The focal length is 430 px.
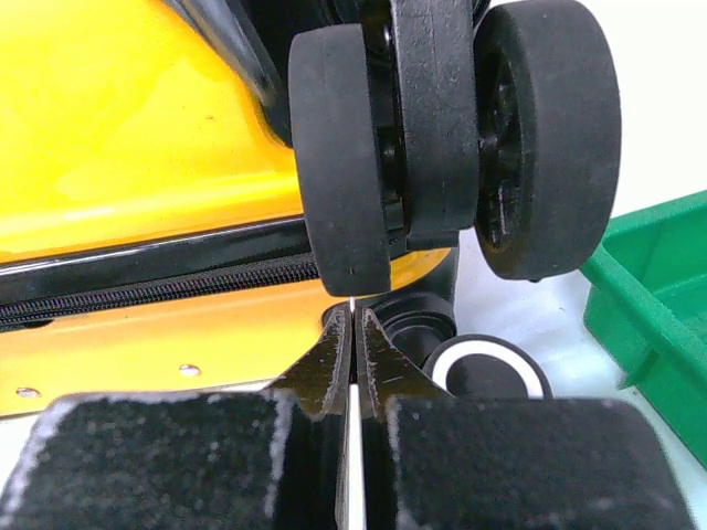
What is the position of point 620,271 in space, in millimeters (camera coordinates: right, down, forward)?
(121, 5, 197)

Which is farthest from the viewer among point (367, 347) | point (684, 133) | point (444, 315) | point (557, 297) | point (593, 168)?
point (684, 133)

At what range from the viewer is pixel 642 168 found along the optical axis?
342mm

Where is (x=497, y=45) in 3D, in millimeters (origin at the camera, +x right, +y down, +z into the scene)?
(26, -40, 79)

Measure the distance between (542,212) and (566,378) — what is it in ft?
0.631

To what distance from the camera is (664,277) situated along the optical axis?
0.254 m

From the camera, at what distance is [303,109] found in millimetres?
77

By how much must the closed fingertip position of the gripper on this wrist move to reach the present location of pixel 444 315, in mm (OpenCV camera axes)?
(44, 9, 63)

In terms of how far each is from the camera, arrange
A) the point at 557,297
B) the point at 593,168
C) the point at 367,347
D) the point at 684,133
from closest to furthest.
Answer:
1. the point at 593,168
2. the point at 367,347
3. the point at 557,297
4. the point at 684,133

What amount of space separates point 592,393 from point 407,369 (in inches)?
7.03

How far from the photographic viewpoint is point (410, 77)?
0.255ft

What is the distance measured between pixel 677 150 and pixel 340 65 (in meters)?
0.387

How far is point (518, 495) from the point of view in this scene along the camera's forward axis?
0.100 feet

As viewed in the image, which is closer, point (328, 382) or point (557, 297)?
point (328, 382)

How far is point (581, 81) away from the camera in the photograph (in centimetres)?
7.0

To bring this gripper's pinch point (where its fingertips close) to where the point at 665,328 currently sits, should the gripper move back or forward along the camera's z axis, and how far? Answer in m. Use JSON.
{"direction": "forward", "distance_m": 0.026}

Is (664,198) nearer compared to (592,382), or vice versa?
(592,382)

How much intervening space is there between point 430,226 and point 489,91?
0.094ft

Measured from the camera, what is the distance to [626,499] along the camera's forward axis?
0.030 m

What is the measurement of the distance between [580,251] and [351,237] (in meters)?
0.041

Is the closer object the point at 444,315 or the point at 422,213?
the point at 422,213

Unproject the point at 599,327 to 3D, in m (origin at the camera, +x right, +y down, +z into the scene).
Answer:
(0.130, 0.035, 0.230)

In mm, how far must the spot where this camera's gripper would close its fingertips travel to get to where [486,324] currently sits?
140

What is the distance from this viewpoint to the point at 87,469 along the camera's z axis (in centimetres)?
3.2

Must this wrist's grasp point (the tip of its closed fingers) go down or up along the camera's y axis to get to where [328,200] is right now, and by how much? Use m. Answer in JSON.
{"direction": "up", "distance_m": 0.027}

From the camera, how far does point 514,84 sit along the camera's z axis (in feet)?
0.245

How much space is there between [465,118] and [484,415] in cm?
5.9
